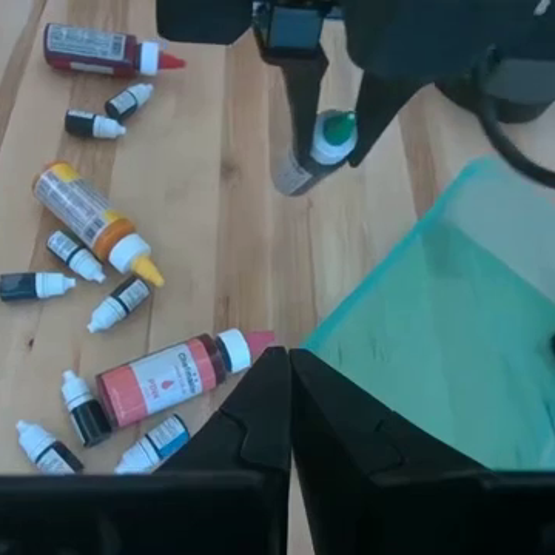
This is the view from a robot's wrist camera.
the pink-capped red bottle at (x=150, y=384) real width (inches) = 1.3
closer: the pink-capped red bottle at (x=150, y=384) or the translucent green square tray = pink-capped red bottle
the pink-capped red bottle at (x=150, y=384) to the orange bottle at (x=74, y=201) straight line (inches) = 5.6
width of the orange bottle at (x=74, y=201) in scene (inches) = 1.2
